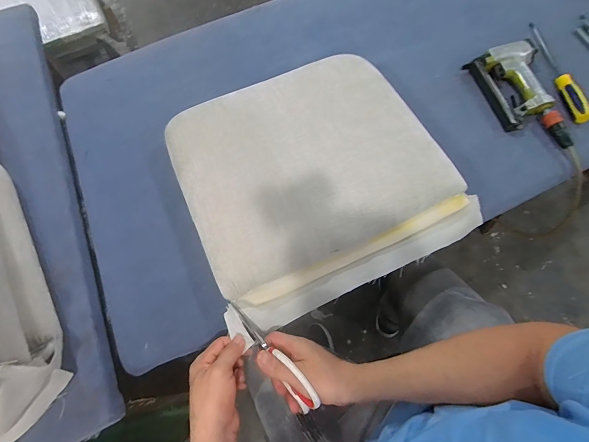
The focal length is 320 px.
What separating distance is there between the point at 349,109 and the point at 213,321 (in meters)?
0.431

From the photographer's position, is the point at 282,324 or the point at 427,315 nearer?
the point at 282,324

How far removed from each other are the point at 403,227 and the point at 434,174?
0.319ft

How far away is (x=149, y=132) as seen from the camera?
0.669m

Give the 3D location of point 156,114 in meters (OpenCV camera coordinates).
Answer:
(-0.301, -0.233, 0.696)

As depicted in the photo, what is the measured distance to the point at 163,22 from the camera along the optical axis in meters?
1.861

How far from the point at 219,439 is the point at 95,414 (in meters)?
0.183

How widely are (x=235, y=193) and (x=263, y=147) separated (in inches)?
4.00

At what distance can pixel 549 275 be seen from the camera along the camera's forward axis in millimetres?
1181

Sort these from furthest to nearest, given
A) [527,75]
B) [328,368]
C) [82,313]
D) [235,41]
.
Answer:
[235,41] > [527,75] > [82,313] > [328,368]

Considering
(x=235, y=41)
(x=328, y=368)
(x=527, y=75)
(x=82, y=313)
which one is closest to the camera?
(x=328, y=368)

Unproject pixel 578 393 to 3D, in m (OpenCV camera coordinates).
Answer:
(0.240, 0.145, 0.271)

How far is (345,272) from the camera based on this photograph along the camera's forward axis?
514mm

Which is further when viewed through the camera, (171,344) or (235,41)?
(235,41)

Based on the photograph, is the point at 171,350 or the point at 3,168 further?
the point at 3,168

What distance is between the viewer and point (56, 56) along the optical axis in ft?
3.408

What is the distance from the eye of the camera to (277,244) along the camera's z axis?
0.488 metres

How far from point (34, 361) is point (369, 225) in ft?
1.579

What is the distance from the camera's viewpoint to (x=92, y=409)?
421 mm

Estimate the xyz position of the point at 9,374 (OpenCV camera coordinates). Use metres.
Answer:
(-0.305, 0.164, 0.338)

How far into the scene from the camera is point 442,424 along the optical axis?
35.2 cm

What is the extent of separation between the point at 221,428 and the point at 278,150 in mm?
412

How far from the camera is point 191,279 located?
531mm
